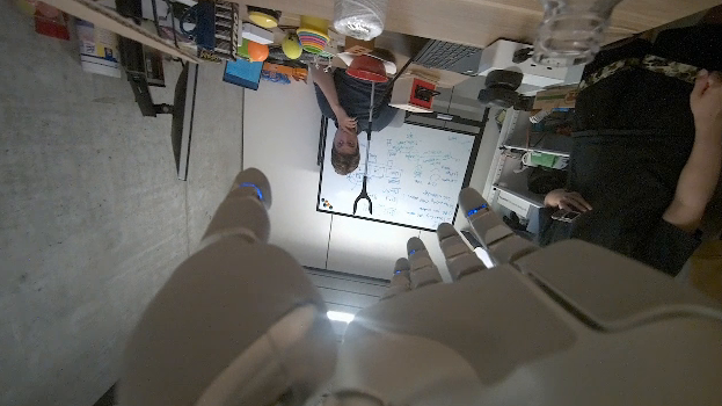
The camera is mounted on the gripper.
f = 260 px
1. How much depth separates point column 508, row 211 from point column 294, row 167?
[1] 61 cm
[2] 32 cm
[2]
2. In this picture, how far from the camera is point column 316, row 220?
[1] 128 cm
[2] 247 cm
[2]
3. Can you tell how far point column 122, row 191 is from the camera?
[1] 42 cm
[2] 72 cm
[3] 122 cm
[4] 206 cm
[3]
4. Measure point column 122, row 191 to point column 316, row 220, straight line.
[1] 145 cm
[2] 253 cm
[1]
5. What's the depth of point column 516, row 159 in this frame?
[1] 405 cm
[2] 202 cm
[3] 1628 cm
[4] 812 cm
[2]
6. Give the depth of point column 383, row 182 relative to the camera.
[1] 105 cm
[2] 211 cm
[2]
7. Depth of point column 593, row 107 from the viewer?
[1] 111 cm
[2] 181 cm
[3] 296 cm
[1]
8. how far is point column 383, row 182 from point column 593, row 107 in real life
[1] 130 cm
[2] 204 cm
[1]
